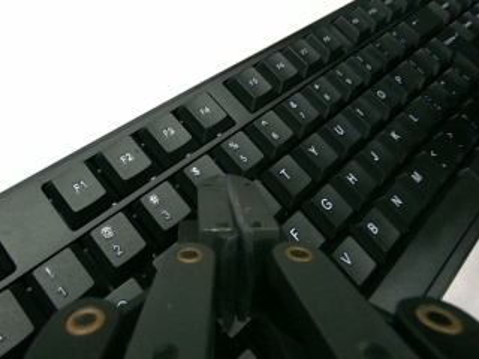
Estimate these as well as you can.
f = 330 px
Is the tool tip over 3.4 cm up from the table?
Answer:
no
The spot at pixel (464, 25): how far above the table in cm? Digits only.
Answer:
2
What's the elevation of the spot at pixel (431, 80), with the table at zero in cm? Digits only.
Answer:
2
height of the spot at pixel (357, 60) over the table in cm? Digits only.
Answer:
2
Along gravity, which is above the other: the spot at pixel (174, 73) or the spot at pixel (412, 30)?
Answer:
spot at pixel (412, 30)
